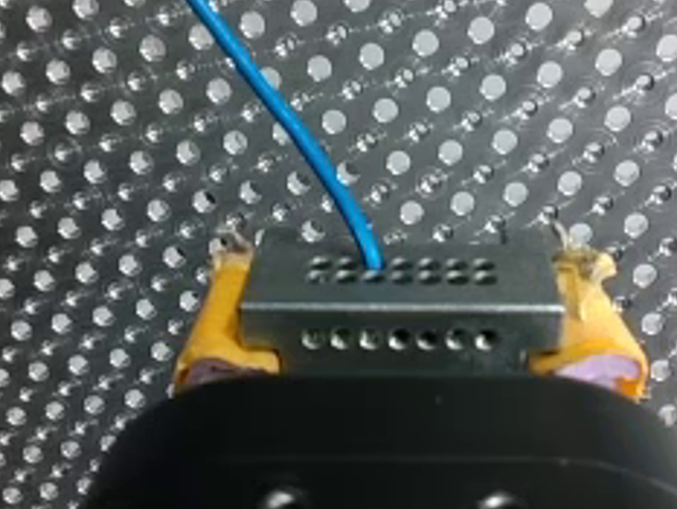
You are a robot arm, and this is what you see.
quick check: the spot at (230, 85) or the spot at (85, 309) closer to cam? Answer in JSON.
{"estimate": "spot at (230, 85)"}
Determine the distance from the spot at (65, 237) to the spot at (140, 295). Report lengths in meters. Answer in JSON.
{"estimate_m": 0.039}
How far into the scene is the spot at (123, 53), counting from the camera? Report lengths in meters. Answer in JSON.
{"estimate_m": 0.332}
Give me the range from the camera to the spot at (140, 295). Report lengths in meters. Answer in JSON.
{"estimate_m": 0.370}
